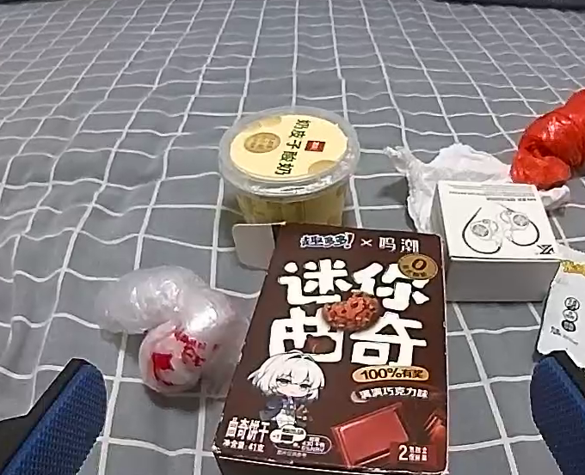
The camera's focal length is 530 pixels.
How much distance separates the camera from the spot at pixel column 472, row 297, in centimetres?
30.7 centimetres
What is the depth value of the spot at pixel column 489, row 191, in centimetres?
32.8 centimetres
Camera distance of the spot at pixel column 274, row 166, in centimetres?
31.0 centimetres
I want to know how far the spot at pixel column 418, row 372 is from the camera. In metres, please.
0.217 metres
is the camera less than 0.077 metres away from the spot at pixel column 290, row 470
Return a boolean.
false
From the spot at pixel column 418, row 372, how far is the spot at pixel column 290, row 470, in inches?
2.7 inches
